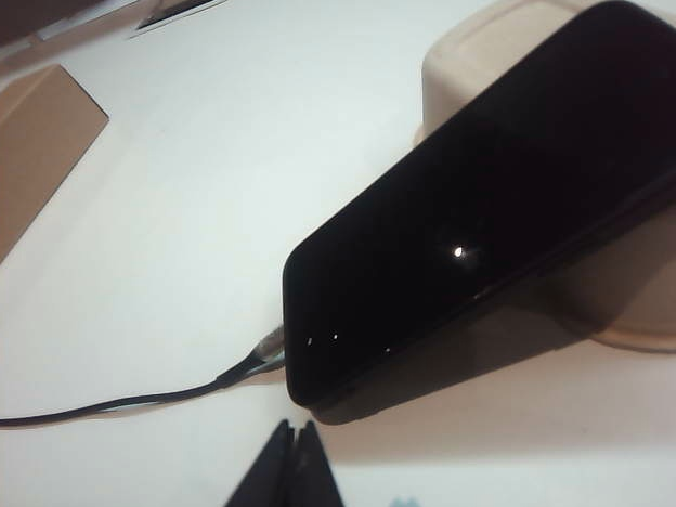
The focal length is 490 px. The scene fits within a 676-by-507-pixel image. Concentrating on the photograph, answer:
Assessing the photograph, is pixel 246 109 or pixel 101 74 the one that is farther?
pixel 101 74

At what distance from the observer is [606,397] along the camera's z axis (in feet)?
0.521

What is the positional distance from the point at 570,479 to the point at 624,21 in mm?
141

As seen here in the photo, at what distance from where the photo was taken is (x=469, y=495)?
0.157 meters

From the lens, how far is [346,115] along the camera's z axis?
33.0cm

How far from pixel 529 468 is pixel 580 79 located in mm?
122

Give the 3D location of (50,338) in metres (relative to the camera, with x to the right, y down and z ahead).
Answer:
(-0.172, 0.051, 0.299)

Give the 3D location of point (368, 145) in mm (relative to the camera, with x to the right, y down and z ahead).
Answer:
(19, -65, 298)

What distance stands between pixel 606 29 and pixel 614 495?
0.141 metres

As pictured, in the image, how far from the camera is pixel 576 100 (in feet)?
0.489

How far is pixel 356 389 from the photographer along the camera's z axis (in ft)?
0.558

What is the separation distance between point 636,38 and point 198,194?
268 mm

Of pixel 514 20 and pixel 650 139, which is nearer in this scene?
pixel 650 139

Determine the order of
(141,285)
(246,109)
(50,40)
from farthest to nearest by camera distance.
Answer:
(50,40) > (246,109) > (141,285)

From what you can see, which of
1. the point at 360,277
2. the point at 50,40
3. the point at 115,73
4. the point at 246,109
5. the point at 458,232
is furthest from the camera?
the point at 50,40

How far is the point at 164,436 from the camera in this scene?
0.219m

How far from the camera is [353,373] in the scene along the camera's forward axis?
0.166 m

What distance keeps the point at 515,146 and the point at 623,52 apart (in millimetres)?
40

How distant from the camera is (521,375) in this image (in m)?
0.174

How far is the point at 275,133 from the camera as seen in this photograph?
0.350m

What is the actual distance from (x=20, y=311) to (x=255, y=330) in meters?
0.197

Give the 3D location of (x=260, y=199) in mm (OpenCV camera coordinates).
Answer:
(-48, -33, 305)

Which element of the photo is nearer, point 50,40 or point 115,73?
point 115,73
